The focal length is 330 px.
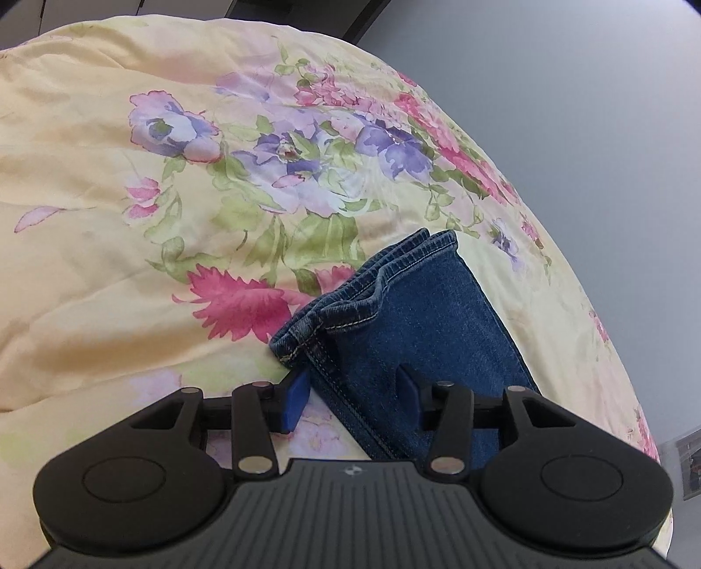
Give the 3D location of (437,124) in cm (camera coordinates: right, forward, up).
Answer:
(15.2, 50.7, 29.5)

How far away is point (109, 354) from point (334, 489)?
0.356 feet

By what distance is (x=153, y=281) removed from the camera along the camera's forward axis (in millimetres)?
133

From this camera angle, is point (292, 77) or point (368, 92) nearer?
point (292, 77)

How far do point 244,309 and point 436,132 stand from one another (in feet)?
1.463

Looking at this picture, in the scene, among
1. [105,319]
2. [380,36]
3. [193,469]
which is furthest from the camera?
[380,36]

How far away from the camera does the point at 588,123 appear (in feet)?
3.766

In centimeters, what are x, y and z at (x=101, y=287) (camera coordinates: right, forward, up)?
(-11.0, 11.3, 0.2)

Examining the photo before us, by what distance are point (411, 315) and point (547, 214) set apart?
5.449 feet

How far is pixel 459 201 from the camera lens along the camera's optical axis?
361 mm

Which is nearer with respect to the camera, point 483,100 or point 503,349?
point 503,349

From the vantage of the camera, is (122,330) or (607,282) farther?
(607,282)

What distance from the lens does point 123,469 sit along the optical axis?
49mm

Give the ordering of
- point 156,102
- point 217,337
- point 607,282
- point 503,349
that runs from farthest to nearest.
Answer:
point 607,282 > point 503,349 > point 156,102 > point 217,337

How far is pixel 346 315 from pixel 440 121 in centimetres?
51.8

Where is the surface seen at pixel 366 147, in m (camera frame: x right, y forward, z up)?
(0.015, 0.310, 0.147)

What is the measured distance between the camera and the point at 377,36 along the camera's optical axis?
5.295 feet

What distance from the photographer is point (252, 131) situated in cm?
23.0

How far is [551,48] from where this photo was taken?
42.55 inches

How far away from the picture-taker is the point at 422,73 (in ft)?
5.201

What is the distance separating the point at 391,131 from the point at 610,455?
15.12 inches

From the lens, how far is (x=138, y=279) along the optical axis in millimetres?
128

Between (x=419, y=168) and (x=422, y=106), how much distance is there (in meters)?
0.258
